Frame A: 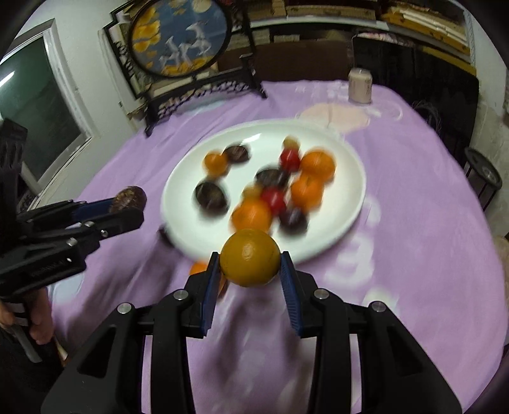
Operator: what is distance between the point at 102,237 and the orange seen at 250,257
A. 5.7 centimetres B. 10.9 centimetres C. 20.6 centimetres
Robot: B
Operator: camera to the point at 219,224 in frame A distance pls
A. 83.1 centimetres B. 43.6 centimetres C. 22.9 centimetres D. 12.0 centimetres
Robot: C
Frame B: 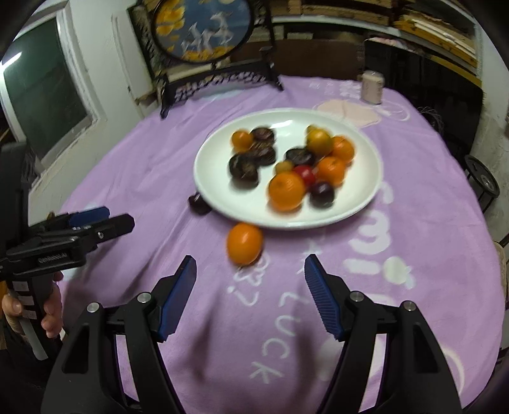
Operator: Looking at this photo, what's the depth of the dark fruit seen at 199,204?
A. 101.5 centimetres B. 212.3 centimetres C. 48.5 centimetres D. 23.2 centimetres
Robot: D
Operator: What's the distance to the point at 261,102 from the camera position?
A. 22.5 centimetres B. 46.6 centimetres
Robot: B
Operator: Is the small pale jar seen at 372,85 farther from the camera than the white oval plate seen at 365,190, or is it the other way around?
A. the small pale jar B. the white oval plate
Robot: A
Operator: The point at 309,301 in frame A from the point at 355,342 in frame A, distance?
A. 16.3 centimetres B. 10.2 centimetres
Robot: B
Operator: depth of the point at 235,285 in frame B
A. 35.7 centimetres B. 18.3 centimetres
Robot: B
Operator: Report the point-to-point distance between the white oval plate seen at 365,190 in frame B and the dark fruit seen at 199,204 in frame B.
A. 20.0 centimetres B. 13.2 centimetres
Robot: A
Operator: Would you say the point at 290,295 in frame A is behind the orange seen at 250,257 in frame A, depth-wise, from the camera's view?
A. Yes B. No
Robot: B
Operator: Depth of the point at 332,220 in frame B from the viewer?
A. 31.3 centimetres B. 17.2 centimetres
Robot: B
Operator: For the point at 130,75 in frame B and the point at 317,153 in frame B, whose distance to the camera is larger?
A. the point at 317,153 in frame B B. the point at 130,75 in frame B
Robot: B
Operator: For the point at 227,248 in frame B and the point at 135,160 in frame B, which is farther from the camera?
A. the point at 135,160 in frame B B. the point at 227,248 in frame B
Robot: A
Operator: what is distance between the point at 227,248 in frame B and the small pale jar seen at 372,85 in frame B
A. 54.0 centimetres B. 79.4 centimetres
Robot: A
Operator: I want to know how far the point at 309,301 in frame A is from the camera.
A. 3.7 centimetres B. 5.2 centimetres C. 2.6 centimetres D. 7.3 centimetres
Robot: D
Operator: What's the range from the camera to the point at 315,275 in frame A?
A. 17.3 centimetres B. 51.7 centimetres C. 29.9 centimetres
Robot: A
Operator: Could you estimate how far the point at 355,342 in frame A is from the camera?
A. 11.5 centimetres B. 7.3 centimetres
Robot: A
